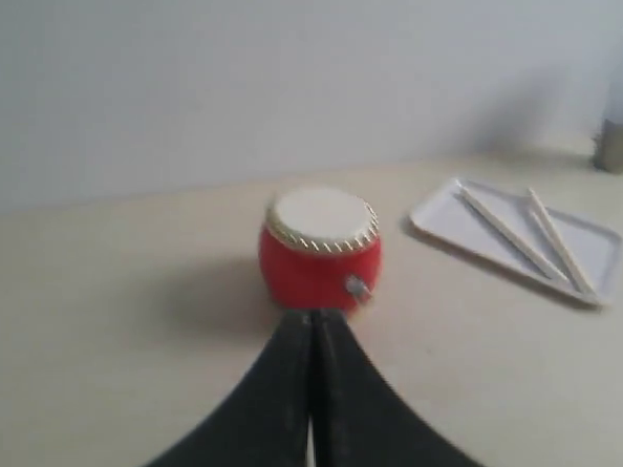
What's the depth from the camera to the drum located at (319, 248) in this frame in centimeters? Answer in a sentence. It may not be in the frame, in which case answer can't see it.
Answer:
In camera coordinates, the drum located at (319, 248) has a depth of 50 cm.
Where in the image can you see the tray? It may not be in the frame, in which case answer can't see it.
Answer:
(607, 264)
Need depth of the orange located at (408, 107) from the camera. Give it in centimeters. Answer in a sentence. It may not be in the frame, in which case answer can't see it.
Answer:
can't see it
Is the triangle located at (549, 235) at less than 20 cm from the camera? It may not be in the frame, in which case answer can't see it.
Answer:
can't see it
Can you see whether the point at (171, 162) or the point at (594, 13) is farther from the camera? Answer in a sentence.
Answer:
Out of the point at (171, 162) and the point at (594, 13), the one further from the camera is the point at (594, 13).
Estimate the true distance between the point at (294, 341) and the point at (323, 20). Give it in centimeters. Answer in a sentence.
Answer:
The segment joining the point at (294, 341) and the point at (323, 20) has a length of 61 cm.
